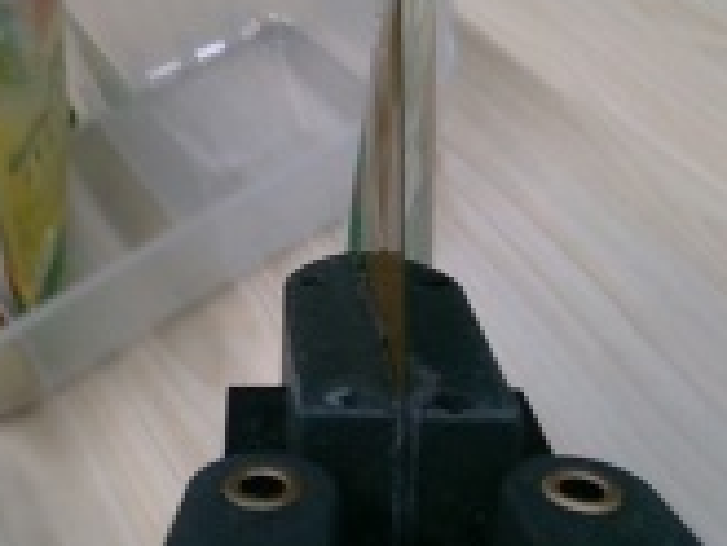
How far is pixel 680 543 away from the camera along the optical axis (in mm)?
67

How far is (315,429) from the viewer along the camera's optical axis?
0.258ft

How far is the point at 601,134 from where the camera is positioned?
396mm

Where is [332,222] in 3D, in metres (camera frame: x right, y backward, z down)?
(-0.013, -0.377, -0.020)

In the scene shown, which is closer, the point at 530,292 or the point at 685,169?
the point at 530,292

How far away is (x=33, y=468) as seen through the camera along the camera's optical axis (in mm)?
322

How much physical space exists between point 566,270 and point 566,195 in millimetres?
37

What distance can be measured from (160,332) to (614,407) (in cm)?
16.1

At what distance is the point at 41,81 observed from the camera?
289 millimetres

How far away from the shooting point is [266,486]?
7.3 cm

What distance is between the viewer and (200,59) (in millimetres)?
444

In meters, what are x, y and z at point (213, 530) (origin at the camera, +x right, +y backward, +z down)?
(-0.011, -0.066, 0.018)

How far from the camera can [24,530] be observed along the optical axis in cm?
30.9

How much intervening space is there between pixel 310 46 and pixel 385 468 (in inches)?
15.19

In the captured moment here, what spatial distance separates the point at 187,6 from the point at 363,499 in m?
0.38

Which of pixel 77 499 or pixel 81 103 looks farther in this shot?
pixel 81 103

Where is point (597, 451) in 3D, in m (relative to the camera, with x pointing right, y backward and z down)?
(0.072, -0.311, 0.056)

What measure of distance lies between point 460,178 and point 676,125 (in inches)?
3.50

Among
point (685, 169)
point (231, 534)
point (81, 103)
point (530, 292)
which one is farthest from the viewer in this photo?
point (81, 103)

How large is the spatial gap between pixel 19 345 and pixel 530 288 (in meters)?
0.18

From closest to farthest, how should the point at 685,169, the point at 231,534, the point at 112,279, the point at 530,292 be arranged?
the point at 231,534 → the point at 112,279 → the point at 530,292 → the point at 685,169

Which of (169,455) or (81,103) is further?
(81,103)

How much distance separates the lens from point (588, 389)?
32.6 cm
